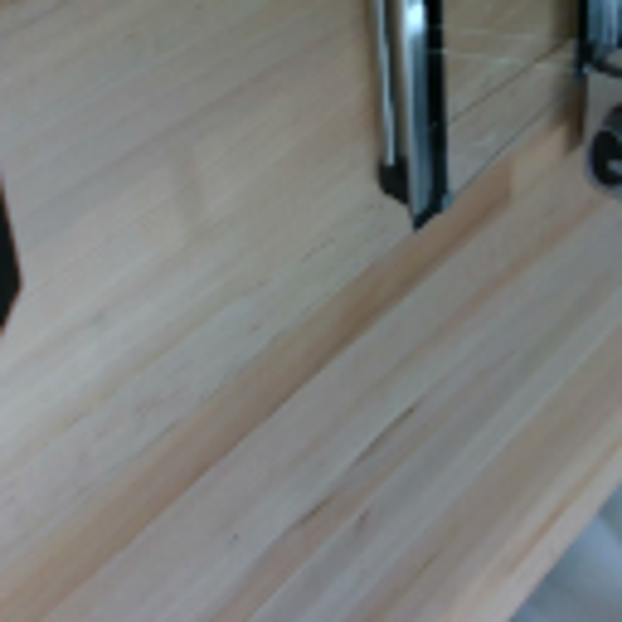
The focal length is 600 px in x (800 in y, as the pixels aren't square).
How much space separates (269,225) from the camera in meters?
0.34

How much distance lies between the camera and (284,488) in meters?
0.41

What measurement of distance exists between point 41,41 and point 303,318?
0.18m

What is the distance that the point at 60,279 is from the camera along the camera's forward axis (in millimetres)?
293

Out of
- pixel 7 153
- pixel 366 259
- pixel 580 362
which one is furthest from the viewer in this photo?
pixel 580 362

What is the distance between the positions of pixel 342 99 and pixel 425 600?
35.6 cm

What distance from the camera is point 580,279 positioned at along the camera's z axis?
53.4 cm

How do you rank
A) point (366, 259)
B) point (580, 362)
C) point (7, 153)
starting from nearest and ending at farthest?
1. point (7, 153)
2. point (366, 259)
3. point (580, 362)

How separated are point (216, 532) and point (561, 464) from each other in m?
0.39

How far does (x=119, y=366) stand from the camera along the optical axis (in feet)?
1.05

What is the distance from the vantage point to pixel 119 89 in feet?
0.92

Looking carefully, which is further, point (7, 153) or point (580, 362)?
point (580, 362)

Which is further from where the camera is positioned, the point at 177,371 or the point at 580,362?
the point at 580,362

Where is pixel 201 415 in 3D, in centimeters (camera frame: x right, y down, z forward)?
(-6.5, 4.7, 35.7)

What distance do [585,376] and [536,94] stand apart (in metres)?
0.25

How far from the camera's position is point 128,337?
0.32 metres

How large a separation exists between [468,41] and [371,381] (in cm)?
18.0

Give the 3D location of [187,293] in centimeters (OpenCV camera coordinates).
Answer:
(-6.8, -0.6, 32.9)

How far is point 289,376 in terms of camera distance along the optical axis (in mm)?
384

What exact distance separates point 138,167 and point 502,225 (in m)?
0.28

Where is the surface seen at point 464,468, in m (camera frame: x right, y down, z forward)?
(0.131, 0.103, 0.520)

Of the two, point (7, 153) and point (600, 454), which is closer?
point (7, 153)

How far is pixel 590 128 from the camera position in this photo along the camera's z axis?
1.442ft
